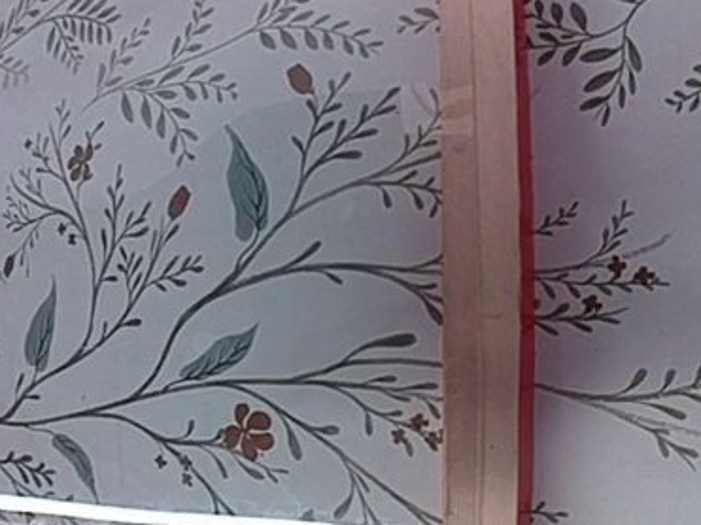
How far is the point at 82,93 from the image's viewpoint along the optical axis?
20.5 cm

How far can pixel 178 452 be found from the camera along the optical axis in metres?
0.180

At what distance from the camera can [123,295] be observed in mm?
191

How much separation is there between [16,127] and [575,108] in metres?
0.197

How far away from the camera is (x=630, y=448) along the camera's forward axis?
13.1 cm

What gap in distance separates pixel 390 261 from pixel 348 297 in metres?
0.014

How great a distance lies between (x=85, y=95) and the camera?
0.670ft

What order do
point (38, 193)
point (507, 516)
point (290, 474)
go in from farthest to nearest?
point (38, 193) → point (290, 474) → point (507, 516)

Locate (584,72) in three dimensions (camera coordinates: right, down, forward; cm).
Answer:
(5.4, -4.5, 14.0)

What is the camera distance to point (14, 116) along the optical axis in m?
0.221

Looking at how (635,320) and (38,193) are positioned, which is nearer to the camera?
(635,320)

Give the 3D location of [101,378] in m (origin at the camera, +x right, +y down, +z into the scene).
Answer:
(-0.080, 0.036, 0.193)

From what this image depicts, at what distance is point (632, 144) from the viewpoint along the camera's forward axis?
13.5 cm

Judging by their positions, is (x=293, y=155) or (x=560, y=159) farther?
(x=293, y=155)

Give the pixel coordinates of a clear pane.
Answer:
(188, 524)

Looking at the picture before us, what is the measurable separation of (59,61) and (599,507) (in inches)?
8.79

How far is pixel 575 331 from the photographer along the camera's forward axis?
138 mm

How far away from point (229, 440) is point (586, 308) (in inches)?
3.99
